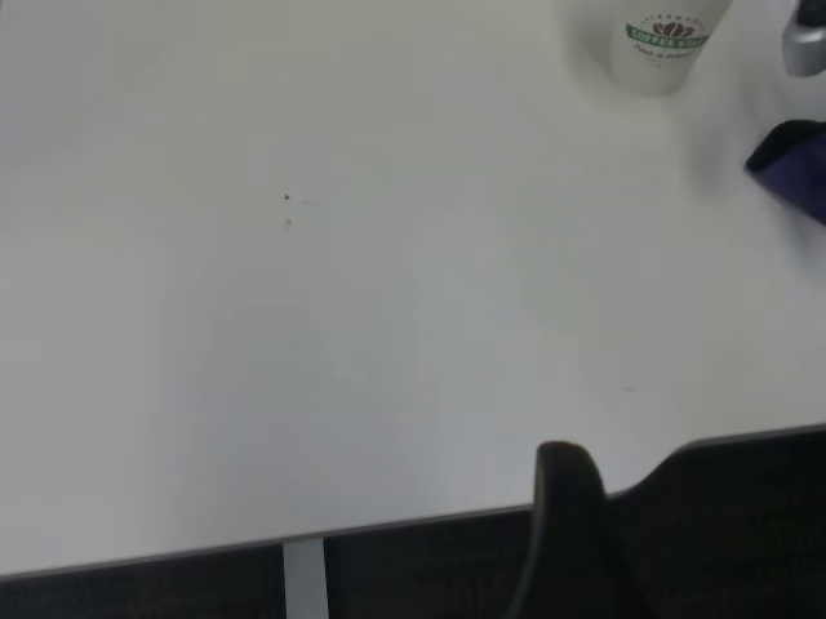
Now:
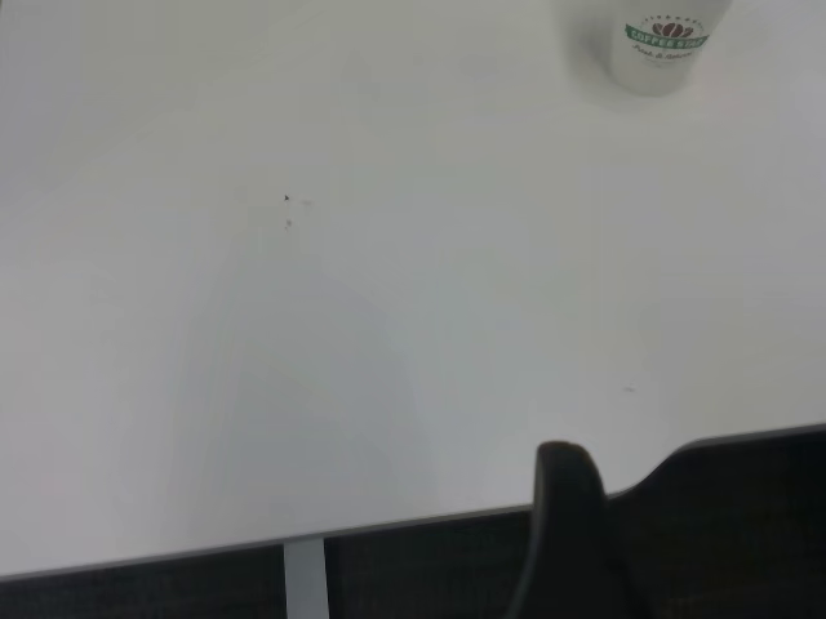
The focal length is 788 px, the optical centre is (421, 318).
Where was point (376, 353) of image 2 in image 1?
[375, 354]
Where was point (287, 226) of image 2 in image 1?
[286, 225]
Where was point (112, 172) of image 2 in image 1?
[112, 171]
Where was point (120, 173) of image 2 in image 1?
[119, 172]
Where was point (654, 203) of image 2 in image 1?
[654, 203]
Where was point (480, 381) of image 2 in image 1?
[479, 381]
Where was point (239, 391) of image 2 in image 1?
[238, 391]
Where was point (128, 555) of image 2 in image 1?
[126, 555]
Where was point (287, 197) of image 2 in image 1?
[286, 196]
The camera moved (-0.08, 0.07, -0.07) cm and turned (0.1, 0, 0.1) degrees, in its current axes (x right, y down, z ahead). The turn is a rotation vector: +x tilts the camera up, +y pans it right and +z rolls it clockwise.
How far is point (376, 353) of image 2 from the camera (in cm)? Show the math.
Same point in image 1: (375, 354)
Lens distortion: small
Without the rotation = (375, 354) rotated by (-0.1, 0, -0.1) degrees = (375, 355)
Shift in y = 355 - 353 = 2 px, too small to triangulate
Depth ≈ 51.3 cm
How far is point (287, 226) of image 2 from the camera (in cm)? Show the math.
Same point in image 1: (286, 225)
Lens distortion: small
Without the rotation = (286, 225) rotated by (-0.1, 0, -0.1) degrees = (286, 227)
Shift in x = 286 - 287 = -1 px, too small to triangulate
Depth ≈ 55.4 cm
